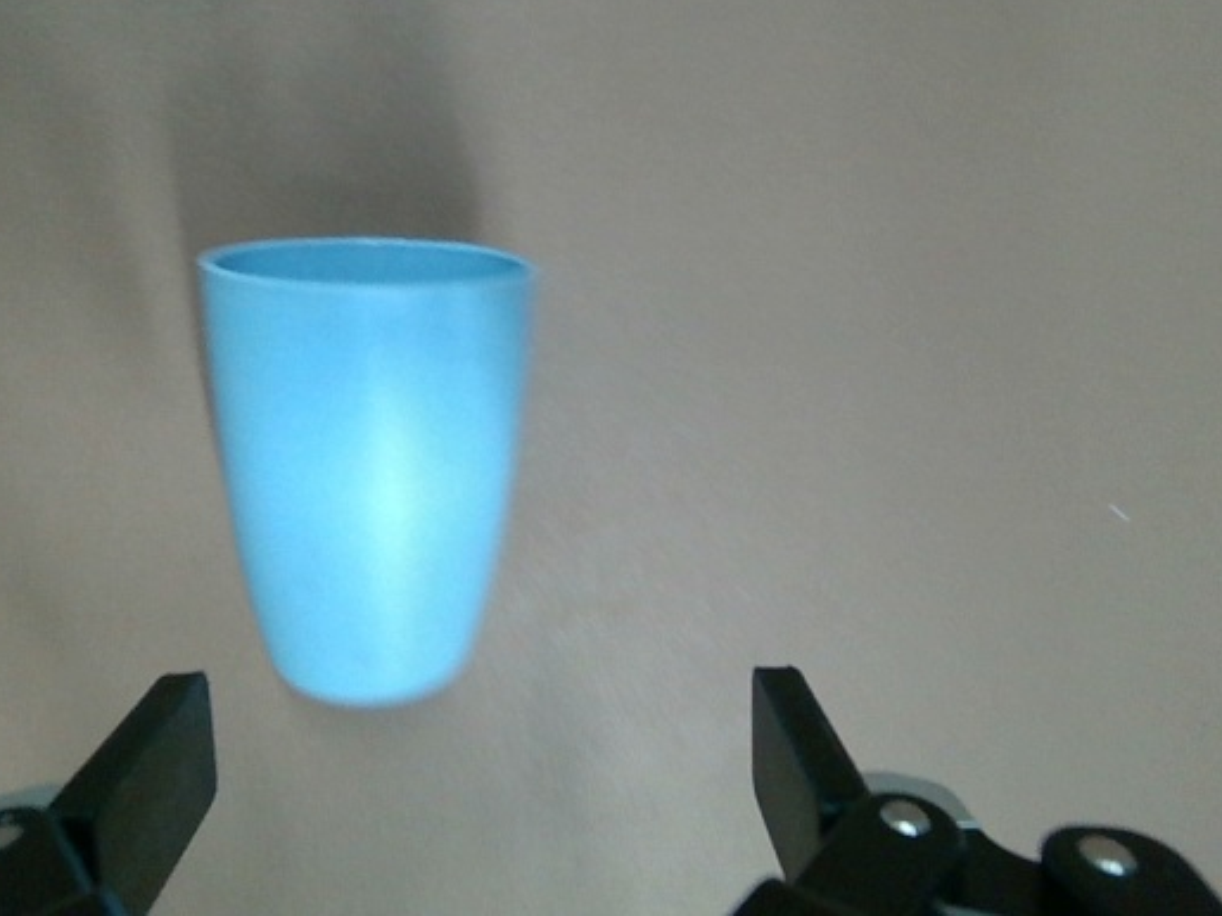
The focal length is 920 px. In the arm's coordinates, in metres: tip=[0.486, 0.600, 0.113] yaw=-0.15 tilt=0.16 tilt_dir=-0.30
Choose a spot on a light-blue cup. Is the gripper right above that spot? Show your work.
Light-blue cup: at (366, 359)
Where the gripper would land: (456, 553)
Error right in the picture ≈ -0.019 m
Error up in the picture ≈ 0.053 m
Picture right, in the arm's axes = (cos(yaw), sin(yaw)) = (cos(-0.15), sin(-0.15)) = (0.989, -0.149)
Picture up, in the arm's axes = (-sin(yaw), cos(yaw)) = (0.149, 0.989)
Move = error right × picture right + error up × picture up = -0.019 × (0.989, -0.149) + 0.053 × (0.149, 0.989) = (-0.011, 0.055) m
New position = tip + move = (0.486, 0.600) + (-0.011, 0.055) = (0.475, 0.655) m
Length of the move = √((-0.011)² + 0.055²) = 0.056 m
Lined up (within 0.02 m)? 0.056 ≥ 0.02, so no
